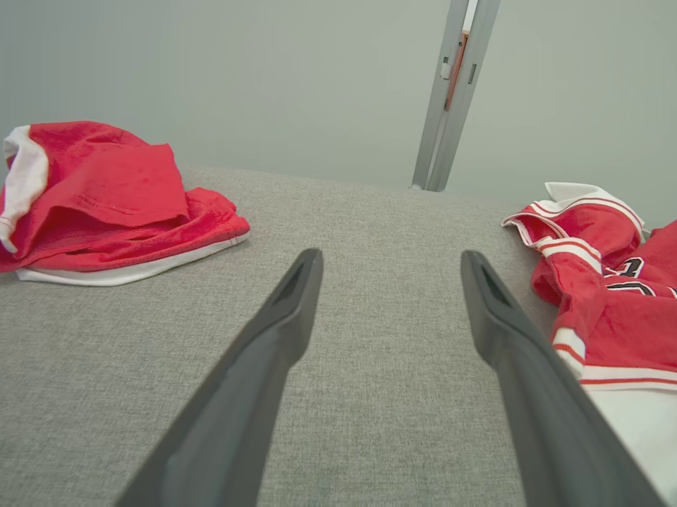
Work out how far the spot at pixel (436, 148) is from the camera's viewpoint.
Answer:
70.7 cm
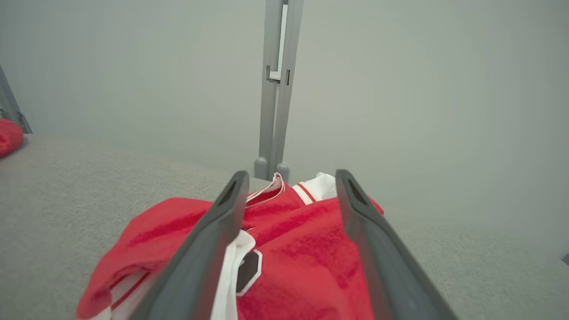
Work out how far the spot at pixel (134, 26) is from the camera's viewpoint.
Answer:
56.2 cm
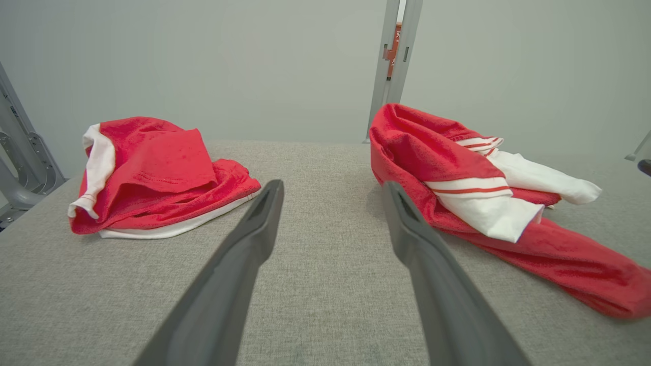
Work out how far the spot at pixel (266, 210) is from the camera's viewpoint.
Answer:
8.8 cm
